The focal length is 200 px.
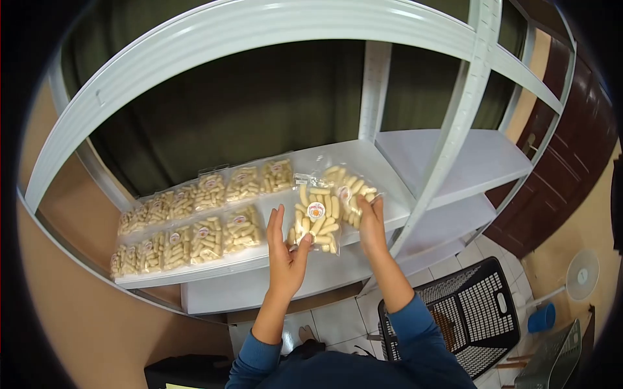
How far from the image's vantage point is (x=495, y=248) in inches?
57.83

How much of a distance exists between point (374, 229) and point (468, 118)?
247 millimetres

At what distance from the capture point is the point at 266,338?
9.94 inches

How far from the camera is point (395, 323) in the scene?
0.294m

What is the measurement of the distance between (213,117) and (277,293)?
1.375 ft

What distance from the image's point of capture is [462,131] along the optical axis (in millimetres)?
258

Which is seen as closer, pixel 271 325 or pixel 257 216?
pixel 271 325

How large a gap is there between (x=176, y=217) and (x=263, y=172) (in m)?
0.268

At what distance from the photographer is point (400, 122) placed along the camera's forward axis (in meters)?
0.590

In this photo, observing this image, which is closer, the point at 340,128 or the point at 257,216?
the point at 257,216

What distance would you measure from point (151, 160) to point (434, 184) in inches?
28.69

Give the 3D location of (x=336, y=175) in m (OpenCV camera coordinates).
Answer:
(0.025, -0.053, 0.366)

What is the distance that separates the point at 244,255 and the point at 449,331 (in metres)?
0.971

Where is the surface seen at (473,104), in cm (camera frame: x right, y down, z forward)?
(23.7, -15.8, 21.6)

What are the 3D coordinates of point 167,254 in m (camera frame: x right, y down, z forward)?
(-0.345, 0.112, 0.336)

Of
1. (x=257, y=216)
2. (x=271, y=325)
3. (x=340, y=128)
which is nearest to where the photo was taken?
(x=271, y=325)

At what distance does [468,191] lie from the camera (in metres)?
0.500

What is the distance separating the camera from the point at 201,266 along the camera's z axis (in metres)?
0.347

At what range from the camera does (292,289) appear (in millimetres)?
276

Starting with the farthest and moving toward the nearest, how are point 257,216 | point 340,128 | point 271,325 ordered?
1. point 340,128
2. point 257,216
3. point 271,325

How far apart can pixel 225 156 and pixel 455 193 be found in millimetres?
670

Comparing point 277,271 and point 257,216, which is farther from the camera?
point 257,216

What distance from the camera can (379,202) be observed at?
0.351m
